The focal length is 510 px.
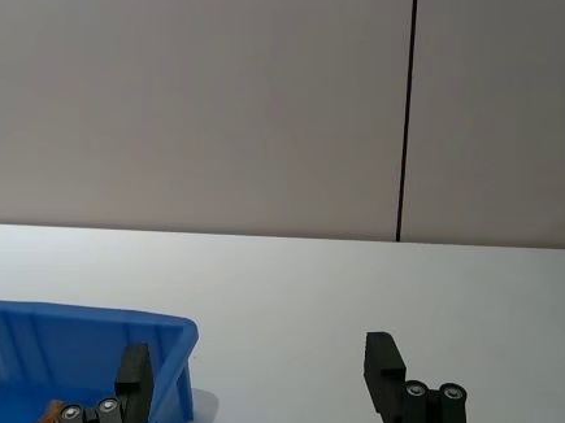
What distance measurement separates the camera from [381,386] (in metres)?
0.161

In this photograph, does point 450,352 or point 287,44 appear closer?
point 450,352

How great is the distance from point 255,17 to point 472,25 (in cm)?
20.2

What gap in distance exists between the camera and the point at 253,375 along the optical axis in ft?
1.297

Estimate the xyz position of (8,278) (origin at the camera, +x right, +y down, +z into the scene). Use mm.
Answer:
(-294, 72, 525)

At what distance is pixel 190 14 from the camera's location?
515mm

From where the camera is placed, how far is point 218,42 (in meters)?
0.522

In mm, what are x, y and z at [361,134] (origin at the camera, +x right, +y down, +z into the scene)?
(81, -80, 540)

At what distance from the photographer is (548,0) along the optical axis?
1.517ft

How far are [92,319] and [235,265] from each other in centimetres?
21.2

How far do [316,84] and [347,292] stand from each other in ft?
0.691

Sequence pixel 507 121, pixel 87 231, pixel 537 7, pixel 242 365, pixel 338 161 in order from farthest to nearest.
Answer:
1. pixel 87 231
2. pixel 338 161
3. pixel 507 121
4. pixel 537 7
5. pixel 242 365

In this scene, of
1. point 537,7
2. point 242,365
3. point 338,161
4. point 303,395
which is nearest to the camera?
point 303,395

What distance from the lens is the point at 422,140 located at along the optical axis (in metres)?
0.533

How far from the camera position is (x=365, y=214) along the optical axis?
0.577 metres

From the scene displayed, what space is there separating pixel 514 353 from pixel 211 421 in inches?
9.53

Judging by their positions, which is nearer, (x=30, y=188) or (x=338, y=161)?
(x=338, y=161)

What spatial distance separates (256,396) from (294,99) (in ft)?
0.990

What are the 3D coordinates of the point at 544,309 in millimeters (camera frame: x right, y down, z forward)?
(228, 86, 460)

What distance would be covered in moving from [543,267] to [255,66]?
35.1 cm

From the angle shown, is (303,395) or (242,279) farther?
(242,279)

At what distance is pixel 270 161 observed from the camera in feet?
1.866

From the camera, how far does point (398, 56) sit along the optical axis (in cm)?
50.3
